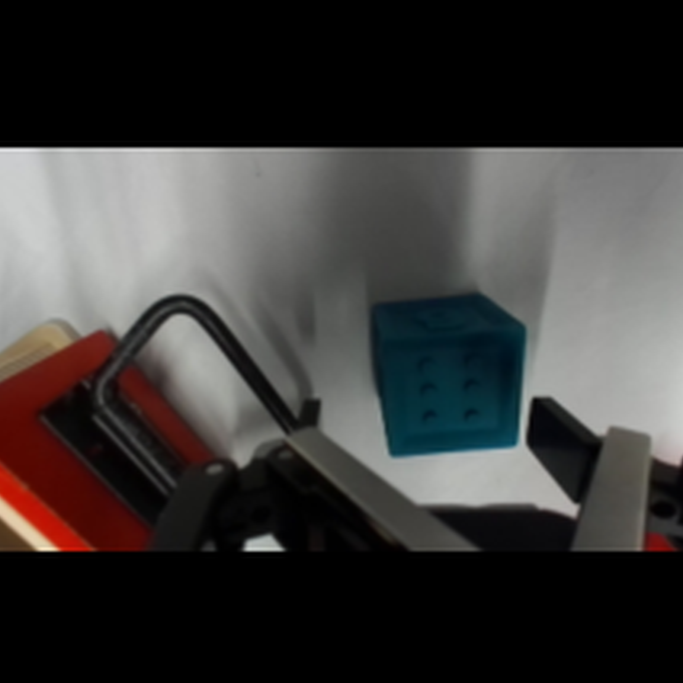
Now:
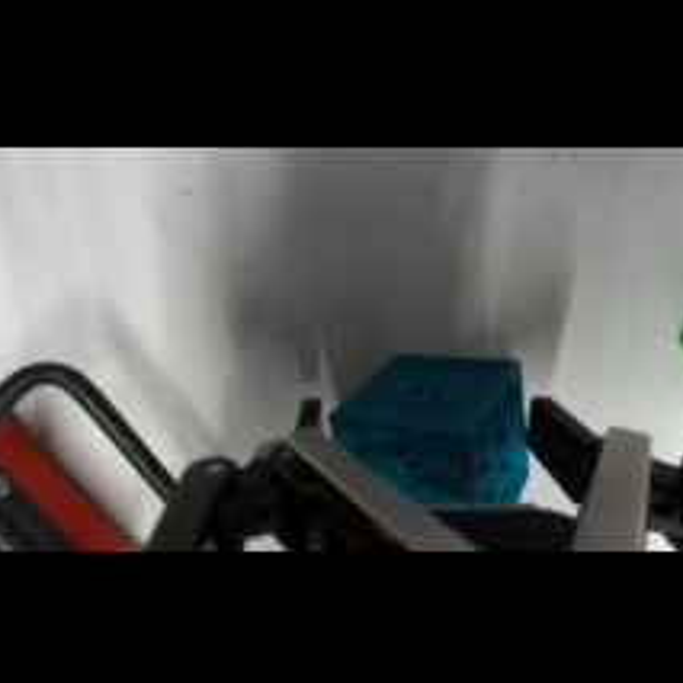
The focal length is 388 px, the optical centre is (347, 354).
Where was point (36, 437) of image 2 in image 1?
[150, 378]
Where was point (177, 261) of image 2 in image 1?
[273, 206]
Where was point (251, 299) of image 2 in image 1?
[339, 240]
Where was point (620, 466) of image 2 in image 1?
on the gripper
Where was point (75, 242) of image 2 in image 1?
[183, 193]
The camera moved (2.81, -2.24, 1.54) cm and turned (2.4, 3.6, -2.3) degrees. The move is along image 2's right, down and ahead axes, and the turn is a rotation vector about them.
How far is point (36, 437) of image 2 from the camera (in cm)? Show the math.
Match in image 1: (150, 378)
Lens distortion: small
With the camera's turn undone = (150, 378) rotated by (-2.4, -3.6, 2.3) degrees = (116, 387)
Disparity in x = 116 - 36 = 80 px
Pixels from centre = 116 - 347 = -231 px
Depth = (focal length * move right - pixels from centre * move ahead) / disparity = (388 * 2.81 - (-231) * 1.54) / 80 = (1090.28 - (-355.74)) / 80 = 1446.02 / 80 = 18.1 cm
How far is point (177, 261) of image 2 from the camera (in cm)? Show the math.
Match in image 1: (273, 206)
Lens distortion: small
With the camera's turn undone = (273, 206) rotated by (-2.4, -3.6, 2.3) degrees = (254, 219)
Disparity in x = 254 - 177 = 77 px
Pixels from centre = 254 - 347 = -93 px
Depth = (focal length * move right - pixels from centre * move ahead) / disparity = (388 * 2.81 - (-93) * 1.54) / 77 = (1090.28 - (-143.22)) / 77 = 1233.5 / 77 = 16.0 cm
